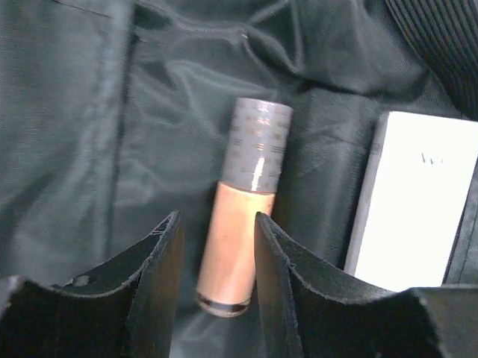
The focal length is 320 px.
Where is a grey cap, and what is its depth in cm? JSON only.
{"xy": [261, 122], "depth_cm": 16.1}
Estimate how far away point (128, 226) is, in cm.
18.0
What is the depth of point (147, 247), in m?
0.10
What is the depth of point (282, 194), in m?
0.17
